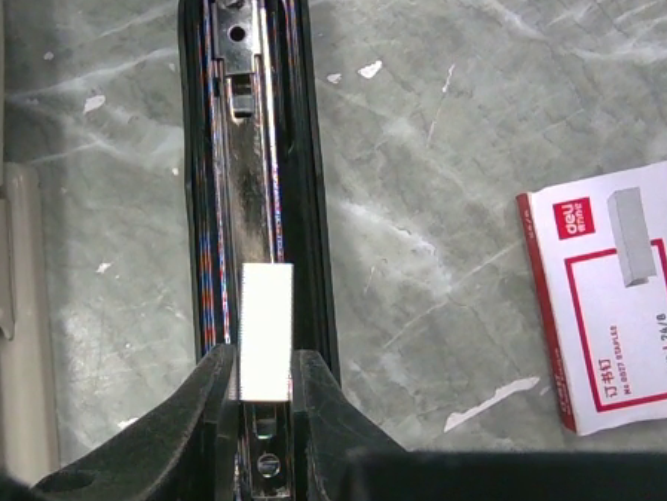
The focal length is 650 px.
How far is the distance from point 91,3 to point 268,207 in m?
0.088

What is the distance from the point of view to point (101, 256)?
18.9cm

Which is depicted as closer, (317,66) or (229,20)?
(229,20)

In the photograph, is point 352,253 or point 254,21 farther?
point 352,253

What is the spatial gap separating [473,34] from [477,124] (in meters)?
0.026

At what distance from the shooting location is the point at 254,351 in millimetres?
149

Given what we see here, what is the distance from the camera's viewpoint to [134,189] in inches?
7.46

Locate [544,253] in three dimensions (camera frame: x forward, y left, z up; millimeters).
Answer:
(179, -57, -1)

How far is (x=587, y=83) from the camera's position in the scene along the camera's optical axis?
191 mm

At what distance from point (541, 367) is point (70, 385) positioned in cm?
13.9

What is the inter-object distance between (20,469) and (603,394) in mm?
165

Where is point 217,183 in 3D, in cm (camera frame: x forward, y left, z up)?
(16.6, 3.0, 1.7)

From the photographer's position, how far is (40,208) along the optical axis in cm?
19.0

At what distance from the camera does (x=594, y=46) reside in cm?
19.1

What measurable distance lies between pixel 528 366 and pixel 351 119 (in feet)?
0.288

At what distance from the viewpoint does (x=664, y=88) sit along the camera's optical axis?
191 mm

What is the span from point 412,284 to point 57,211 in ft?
0.354

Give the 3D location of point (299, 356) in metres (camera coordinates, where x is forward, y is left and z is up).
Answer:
(0.137, 0.007, -0.023)

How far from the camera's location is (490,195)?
19.0 cm

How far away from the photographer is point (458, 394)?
0.618ft
